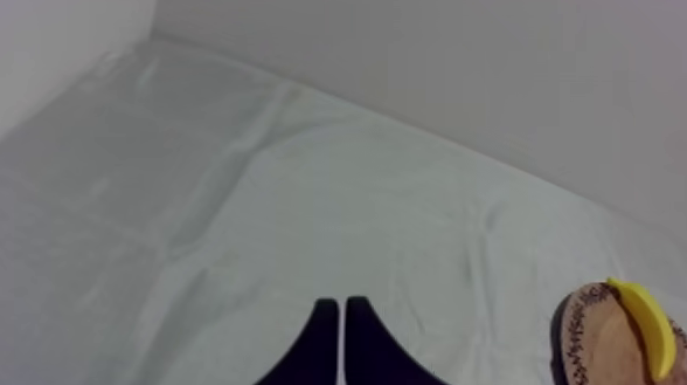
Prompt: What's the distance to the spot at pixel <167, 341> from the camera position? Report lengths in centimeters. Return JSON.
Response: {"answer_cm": 29.1}

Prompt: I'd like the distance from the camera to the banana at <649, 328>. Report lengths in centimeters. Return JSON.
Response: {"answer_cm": 42.0}

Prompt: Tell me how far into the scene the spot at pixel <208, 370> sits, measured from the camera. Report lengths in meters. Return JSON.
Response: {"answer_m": 0.283}

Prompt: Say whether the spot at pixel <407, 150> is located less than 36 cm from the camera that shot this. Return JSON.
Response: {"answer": false}

